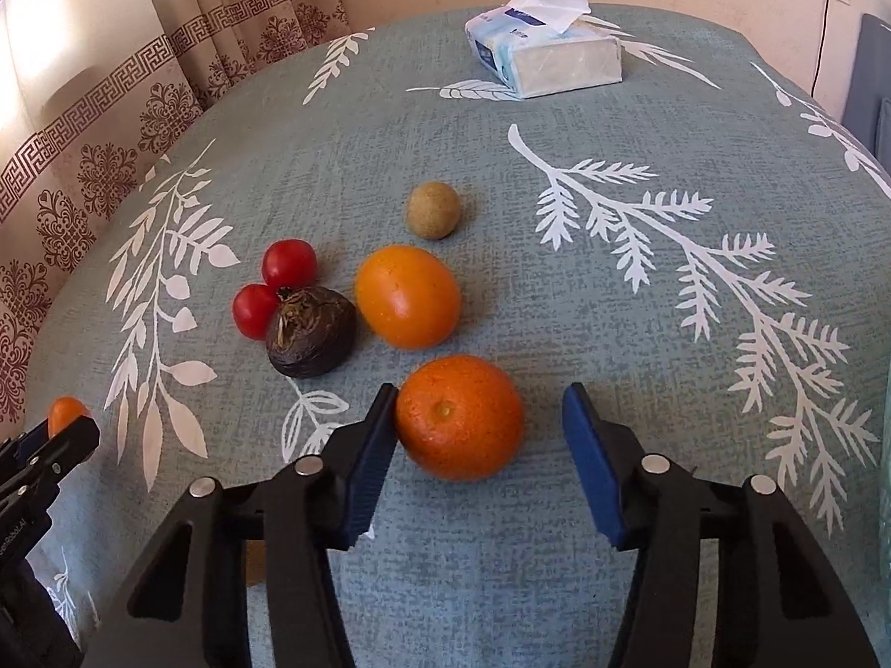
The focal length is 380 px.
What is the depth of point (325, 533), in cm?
6.1
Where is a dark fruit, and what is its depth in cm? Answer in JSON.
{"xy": [314, 323], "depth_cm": 13.7}
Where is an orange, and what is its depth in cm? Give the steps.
Location: (460, 412)
Opposite edges: (396, 417), (523, 417)
Size in the image = 523 - 396 = 127 px
Physical size ≈ 3.6 cm
Distance = focal length × physical size / size in the image = 380 × 3.6 / 127 = 10.8 cm
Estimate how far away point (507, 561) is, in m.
0.096
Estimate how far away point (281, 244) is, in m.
0.164
